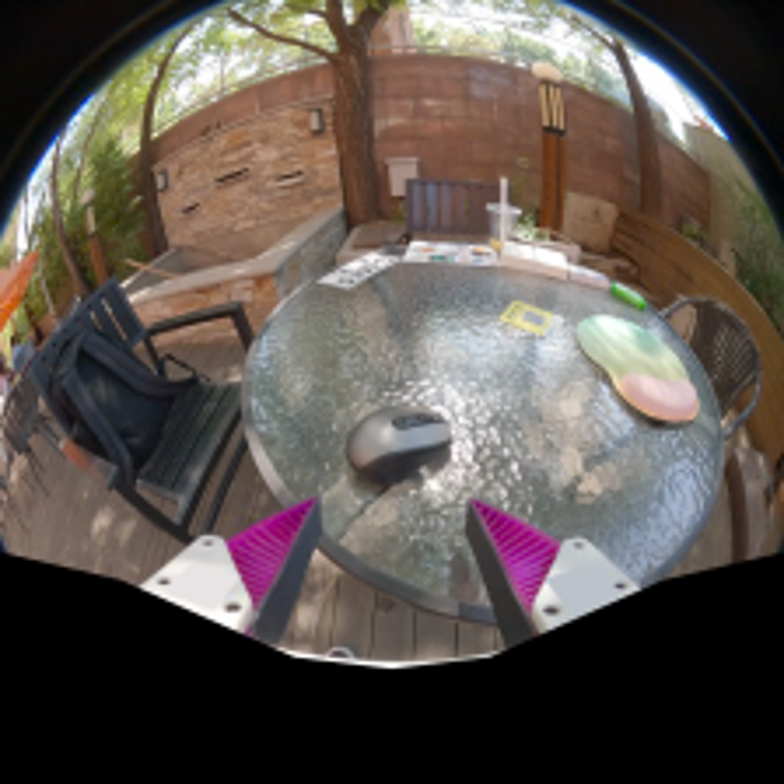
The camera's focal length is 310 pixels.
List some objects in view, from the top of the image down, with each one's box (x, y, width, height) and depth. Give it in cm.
- white paper sheet: [402, 242, 95, 24], 66.3 cm
- white paper sheet: [318, 252, 81, 38], 60.6 cm
- green object: [609, 284, 39, 28], 48.9 cm
- yellow card: [500, 301, 53, 35], 43.1 cm
- green object: [578, 315, 112, 67], 36.0 cm
- black computer mouse: [346, 406, 106, 77], 23.5 cm

